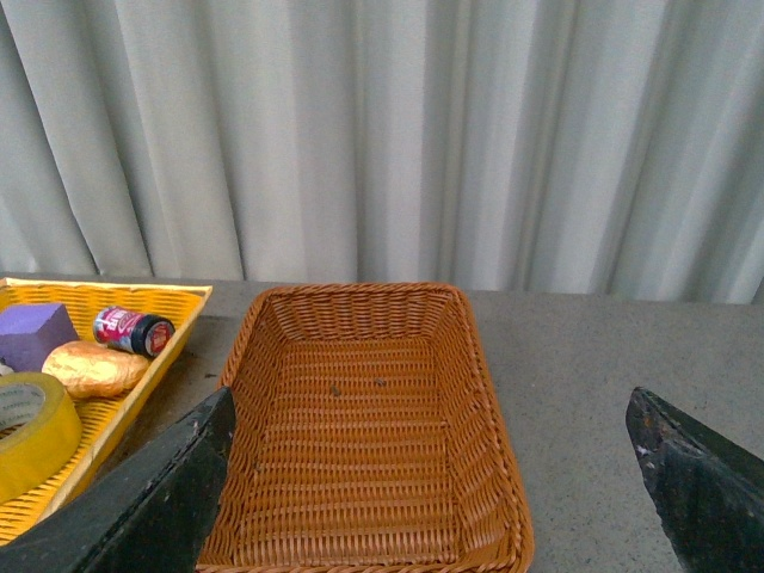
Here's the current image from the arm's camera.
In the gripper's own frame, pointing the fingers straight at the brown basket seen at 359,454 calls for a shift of 28 mm to the left and 259 mm down.
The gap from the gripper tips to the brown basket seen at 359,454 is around 336 mm.
